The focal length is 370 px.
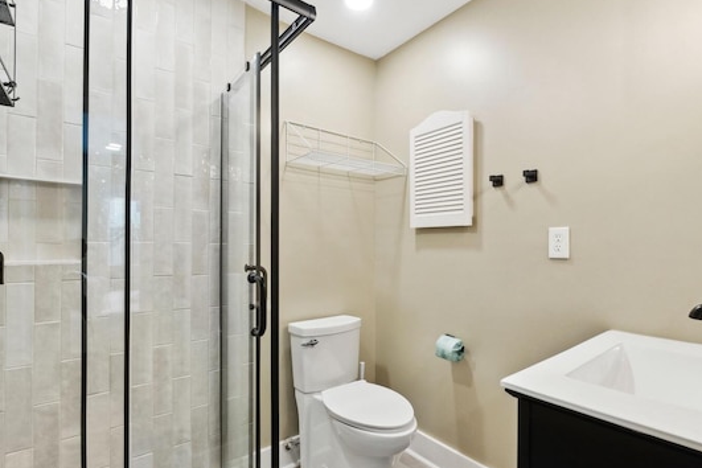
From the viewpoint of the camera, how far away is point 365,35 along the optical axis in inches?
87.8

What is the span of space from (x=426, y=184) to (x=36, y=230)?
1.72m

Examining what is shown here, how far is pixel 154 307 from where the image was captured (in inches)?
64.5

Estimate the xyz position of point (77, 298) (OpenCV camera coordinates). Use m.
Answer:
(-1.02, 0.24, 1.43)

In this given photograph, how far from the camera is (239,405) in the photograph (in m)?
1.65

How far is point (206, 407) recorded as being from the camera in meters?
1.73

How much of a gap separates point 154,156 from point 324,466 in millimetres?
1658

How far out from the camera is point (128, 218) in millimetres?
1280

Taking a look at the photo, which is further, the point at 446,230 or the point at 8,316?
the point at 446,230

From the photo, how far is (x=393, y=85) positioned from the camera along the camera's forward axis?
93.4 inches

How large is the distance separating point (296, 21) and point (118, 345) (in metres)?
1.34

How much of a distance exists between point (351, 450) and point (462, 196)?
132 centimetres

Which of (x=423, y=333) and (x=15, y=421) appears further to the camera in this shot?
(x=423, y=333)

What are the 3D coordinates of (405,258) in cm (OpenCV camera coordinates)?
(34, 15, 224)

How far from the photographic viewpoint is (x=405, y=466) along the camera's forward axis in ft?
6.49

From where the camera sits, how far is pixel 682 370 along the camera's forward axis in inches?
40.0

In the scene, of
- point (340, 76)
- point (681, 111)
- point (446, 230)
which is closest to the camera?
point (681, 111)

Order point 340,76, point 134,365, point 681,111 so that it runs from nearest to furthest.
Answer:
point 681,111 < point 134,365 < point 340,76

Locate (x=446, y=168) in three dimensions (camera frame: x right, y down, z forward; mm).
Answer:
(510, -344, 1959)

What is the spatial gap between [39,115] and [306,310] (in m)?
1.41

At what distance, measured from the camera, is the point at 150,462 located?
5.23ft

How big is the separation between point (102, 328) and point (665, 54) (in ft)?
7.06

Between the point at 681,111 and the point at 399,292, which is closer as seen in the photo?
the point at 681,111
